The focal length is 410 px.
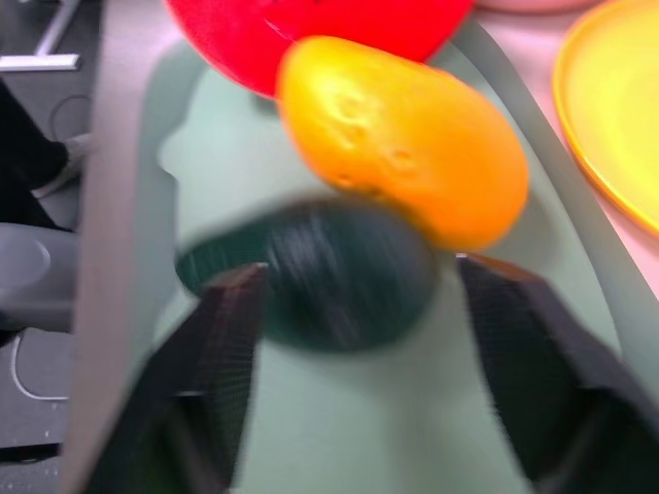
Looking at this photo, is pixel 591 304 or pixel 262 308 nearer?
pixel 262 308

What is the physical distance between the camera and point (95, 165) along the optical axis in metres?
0.220

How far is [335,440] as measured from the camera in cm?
14.0

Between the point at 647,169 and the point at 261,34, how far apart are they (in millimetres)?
196

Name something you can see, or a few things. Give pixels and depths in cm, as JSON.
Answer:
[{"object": "avocado", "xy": [330, 274], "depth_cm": 12.0}]

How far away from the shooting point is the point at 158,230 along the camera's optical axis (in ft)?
0.652

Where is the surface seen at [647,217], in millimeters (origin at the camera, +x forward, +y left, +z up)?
(173, -140, 12)

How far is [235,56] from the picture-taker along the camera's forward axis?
7.22 inches

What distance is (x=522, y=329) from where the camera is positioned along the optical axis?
72mm

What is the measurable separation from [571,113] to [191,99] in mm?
208

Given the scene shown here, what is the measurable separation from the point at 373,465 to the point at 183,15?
7.66 inches

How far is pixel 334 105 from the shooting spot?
0.146 m

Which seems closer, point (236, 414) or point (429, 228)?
point (236, 414)

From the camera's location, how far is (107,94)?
0.809ft

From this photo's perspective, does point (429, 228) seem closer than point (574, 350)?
No

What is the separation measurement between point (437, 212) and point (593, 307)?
84mm

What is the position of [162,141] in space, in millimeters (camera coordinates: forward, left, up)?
(223, 88, 58)

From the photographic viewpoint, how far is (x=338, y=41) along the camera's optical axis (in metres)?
0.163
